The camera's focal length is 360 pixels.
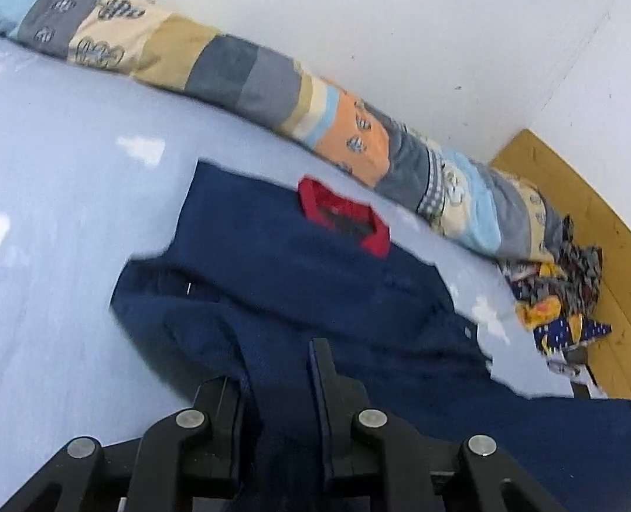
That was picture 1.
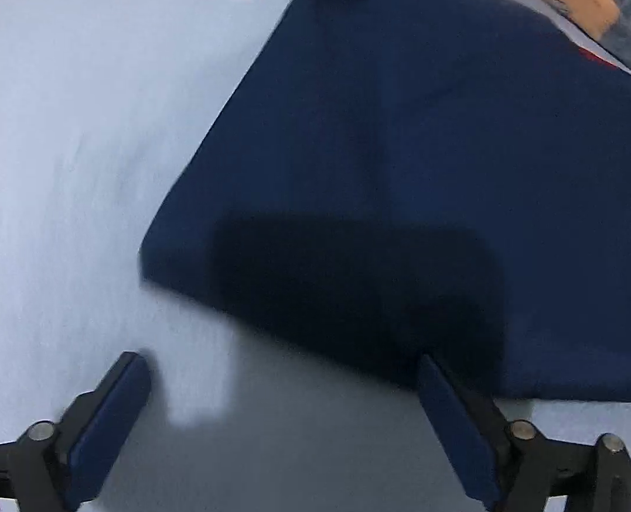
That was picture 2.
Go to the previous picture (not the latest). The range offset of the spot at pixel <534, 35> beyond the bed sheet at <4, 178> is 79cm.
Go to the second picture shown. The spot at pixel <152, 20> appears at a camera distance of 18cm.
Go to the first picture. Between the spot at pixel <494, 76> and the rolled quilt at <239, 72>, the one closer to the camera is the rolled quilt at <239, 72>.
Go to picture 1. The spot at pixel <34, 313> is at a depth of 23cm.
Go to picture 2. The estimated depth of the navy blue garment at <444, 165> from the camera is 15cm.
